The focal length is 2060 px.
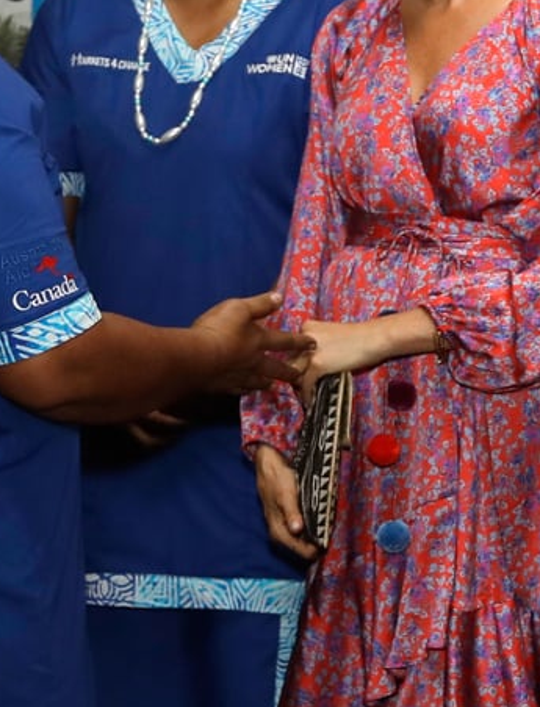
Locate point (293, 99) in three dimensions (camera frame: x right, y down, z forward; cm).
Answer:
(3, -38, 314)

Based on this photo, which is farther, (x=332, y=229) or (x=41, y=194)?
(x=332, y=229)

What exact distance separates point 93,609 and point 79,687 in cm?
89

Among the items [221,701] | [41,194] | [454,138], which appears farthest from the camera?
[221,701]

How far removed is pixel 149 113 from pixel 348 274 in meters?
0.53

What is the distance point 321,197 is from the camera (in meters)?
2.92

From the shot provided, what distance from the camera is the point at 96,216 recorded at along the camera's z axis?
3212mm

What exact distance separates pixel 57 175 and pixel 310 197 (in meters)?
0.76

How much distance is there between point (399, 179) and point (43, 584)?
799mm

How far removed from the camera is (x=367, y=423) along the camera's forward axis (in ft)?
9.26

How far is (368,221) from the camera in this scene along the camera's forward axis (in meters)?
2.84

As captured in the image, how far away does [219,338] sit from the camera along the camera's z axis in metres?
2.50

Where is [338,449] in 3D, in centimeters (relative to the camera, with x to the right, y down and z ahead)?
(9, 13, 273)

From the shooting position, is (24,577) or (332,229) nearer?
(24,577)

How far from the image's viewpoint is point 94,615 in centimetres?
325

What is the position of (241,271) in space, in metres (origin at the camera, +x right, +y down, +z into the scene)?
(-0.04, -0.12, 3.14)

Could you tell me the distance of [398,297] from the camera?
275 centimetres

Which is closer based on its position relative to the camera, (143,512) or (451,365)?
(451,365)

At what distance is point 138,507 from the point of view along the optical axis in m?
3.21

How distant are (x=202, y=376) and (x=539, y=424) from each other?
550mm

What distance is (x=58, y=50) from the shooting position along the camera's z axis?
10.8ft

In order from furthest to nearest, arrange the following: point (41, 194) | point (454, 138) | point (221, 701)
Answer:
point (221, 701), point (454, 138), point (41, 194)

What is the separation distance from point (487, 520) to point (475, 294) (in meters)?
0.31
